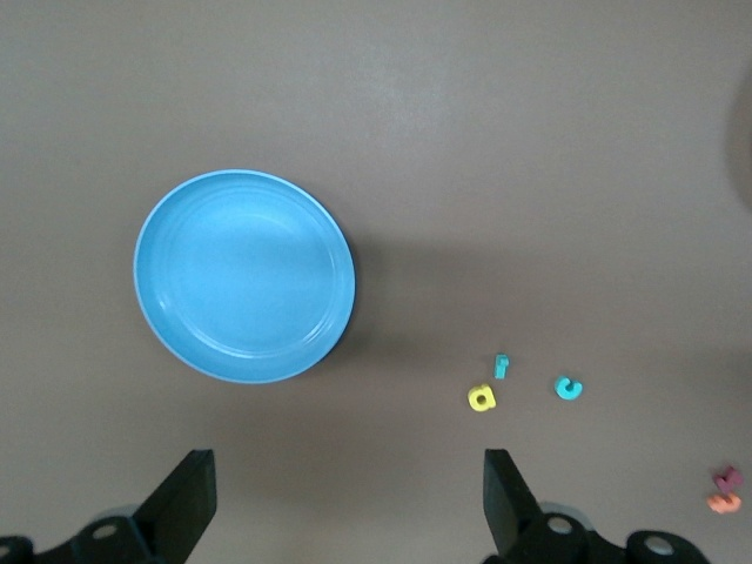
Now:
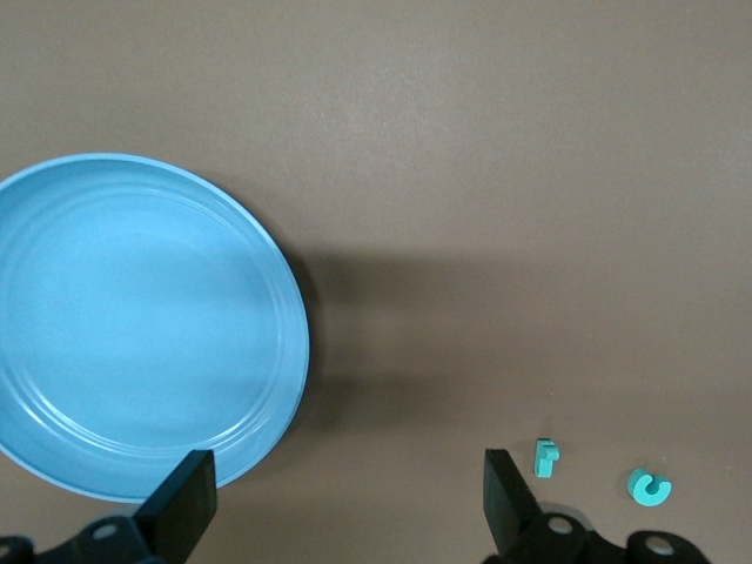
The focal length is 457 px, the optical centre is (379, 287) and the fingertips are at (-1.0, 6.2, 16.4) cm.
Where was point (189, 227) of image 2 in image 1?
[281, 214]
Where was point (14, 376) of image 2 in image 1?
[170, 302]
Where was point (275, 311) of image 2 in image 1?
[333, 274]
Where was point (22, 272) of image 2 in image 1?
[178, 239]
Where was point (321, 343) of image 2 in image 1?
[360, 294]
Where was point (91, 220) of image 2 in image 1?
[220, 208]
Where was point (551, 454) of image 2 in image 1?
[504, 362]
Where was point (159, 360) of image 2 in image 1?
[255, 299]
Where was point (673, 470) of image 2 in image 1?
[585, 377]
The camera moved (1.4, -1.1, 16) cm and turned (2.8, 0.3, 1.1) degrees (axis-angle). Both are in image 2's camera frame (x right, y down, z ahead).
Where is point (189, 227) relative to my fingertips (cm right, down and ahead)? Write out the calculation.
Same point in image 1: (281, 214)
Lens distortion: small
Corrected for the turn = (281, 214) rotated by (-2.8, -0.3, -1.1) degrees = (278, 239)
Disparity in x = 278 - 189 = 89 px
Pixels from centre = 278 - 379 = -101 px
Depth = (focal length · move right - pixels from centre · move ahead) / disparity = (457 · 1.4 - (-101) · 16) / 89 = (639.8 - (-1616)) / 89 = 2255.8 / 89 = 25.3 cm
Right of the camera = (x - centre x) · depth / focal length = (189 - 379) · 25.3 / 457 = -10.5 cm
Down from the camera = (y - centre y) · depth / focal length = (227 - 287) · 25.3 / 457 = -3.3 cm
Offset = (right, down, depth) - fingertips = (-10.5, -3.3, 25.3) - (-1.0, 6.2, 16.4) = (-9.5, -9.5, 8.9) cm
Is that point where the fingertips would close? no
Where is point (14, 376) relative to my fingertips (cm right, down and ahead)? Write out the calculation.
Same point in image 1: (170, 302)
Lens distortion: small
Corrected for the turn = (170, 302) rotated by (-2.8, -0.3, -1.1) degrees = (167, 329)
Disparity in x = 167 - 14 = 153 px
Pixels from centre = 167 - 379 = -212 px
Depth = (focal length · move right - pixels from centre · move ahead) / disparity = (457 · 1.4 - (-212) · 16) / 153 = (639.8 - (-3392)) / 153 = 4031.8 / 153 = 26.4 cm
Right of the camera ≈ -21.4 cm
Down from the camera ≈ 5.2 cm
Offset = (right, down, depth) - fingertips = (-21.4, 5.2, 26.4) - (-1.0, 6.2, 16.4) = (-20.4, -1.0, 10.0) cm
Is that point where the fingertips would close? no
